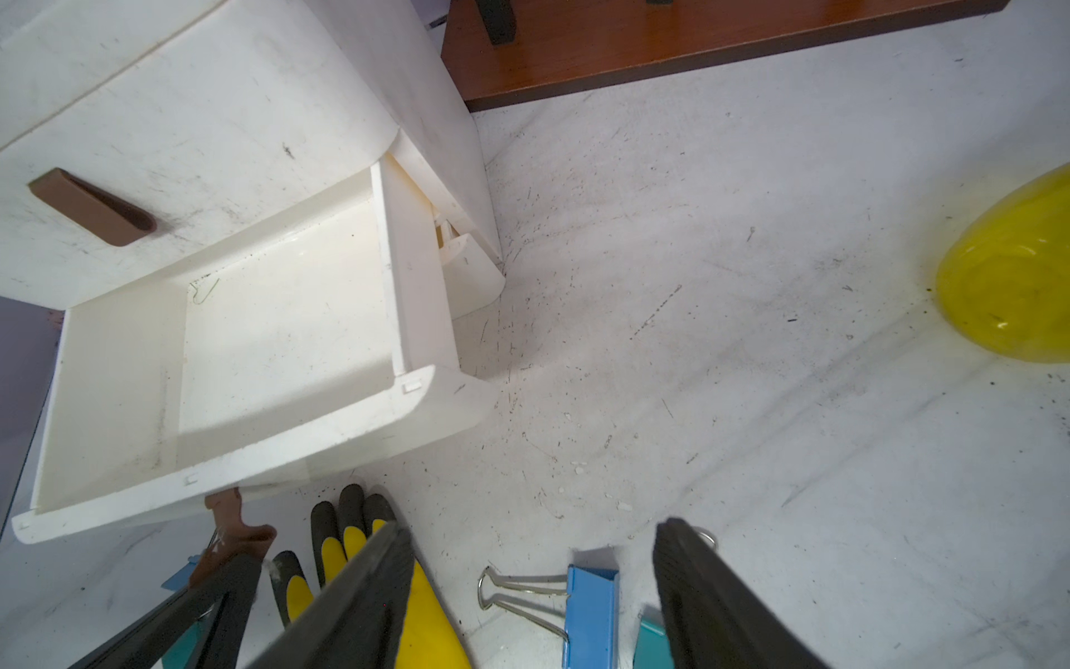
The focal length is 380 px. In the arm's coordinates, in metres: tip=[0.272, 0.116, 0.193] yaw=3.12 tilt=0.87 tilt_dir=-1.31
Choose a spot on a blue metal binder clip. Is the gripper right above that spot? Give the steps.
Blue metal binder clip: at (588, 633)
Where the gripper would land: (611, 502)
Offset right in the picture ≈ -0.017 m
Offset up in the picture ≈ -0.066 m
Picture right, in the arm's axes = (cos(yaw), sin(yaw)) = (cos(3.12), sin(3.12)) = (-1.000, 0.022)
Picture up, in the arm's axes = (-sin(yaw), cos(yaw)) = (-0.022, -1.000)
Move = offset right × picture right + offset up × picture up = -0.017 × (-1.000, 0.022) + (-0.066) × (-0.022, -1.000) = (0.018, 0.066) m
New position = tip + move = (0.272, 0.116) + (0.018, 0.066) = (0.290, 0.182) m
Distance to move = √(0.018² + 0.066²) = 0.068 m
Lined up (within 0.02 m)? 0.068 ≥ 0.02, so no
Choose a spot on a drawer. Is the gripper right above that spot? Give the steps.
Drawer: at (262, 368)
Where the gripper would land: (611, 502)
Offset right in the picture ≈ -0.234 m
Offset up in the picture ≈ 0.081 m
Picture right, in the arm's axes = (cos(yaw), sin(yaw)) = (cos(3.12), sin(3.12)) = (-1.000, 0.022)
Picture up, in the arm's axes = (-sin(yaw), cos(yaw)) = (-0.022, -1.000)
Move = offset right × picture right + offset up × picture up = -0.234 × (-1.000, 0.022) + 0.081 × (-0.022, -1.000) = (0.232, -0.086) m
New position = tip + move = (0.272, 0.116) + (0.232, -0.086) = (0.504, 0.030) m
Distance to move = √(0.232² + (-0.086)²) = 0.247 m
Lined up (within 0.02 m)? 0.247 ≥ 0.02, so no
